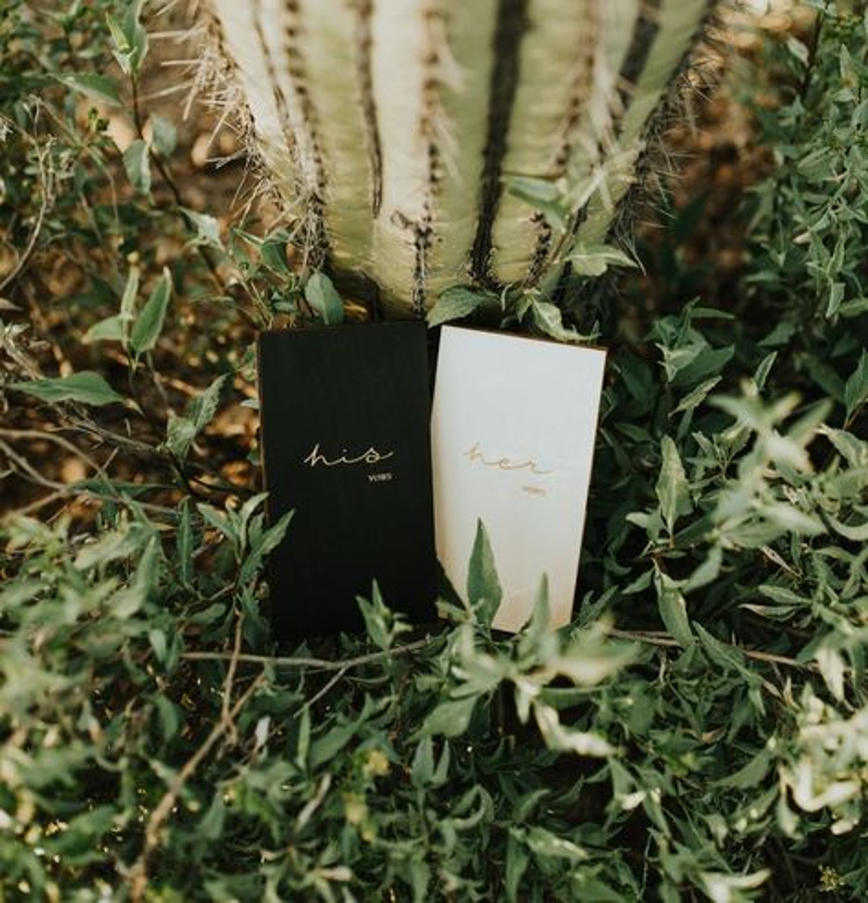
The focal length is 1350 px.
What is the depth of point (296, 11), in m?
0.535
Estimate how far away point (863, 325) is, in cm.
76.3
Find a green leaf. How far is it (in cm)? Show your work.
Location: (72, 390)
Edges: (11, 386), (123, 399)
Size in the image = sqrt((123 - 11)**2 + (399 - 386)**2) = 113 px
True size ~ 5.0 cm
Distance from the camera = focal length * true size / size in the image = 1350 * 5.0 / 113 = 59.7 cm
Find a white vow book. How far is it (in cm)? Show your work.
Location: (512, 463)
Edges: (505, 334), (520, 624)
Size in the image = sqrt((520 - 505)**2 + (624 - 334)**2) = 290 px
True size ~ 14.2 cm
Distance from the camera = focal length * true size / size in the image = 1350 * 14.2 / 290 = 66.1 cm
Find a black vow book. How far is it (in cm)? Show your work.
Location: (347, 474)
Edges: (347, 327), (351, 628)
Size in the image = sqrt((351 - 347)**2 + (628 - 327)**2) = 301 px
True size ~ 14.6 cm
Distance from the camera = focal length * true size / size in the image = 1350 * 14.6 / 301 = 65.5 cm
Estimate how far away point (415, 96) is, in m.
0.548
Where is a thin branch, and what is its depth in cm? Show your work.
Location: (309, 659)
Edges: (182, 657), (437, 637)
Size in the image = sqrt((437 - 182)**2 + (657 - 637)**2) = 256 px
True size ~ 11.1 cm
Distance from the camera = focal length * true size / size in the image = 1350 * 11.1 / 256 = 58.5 cm
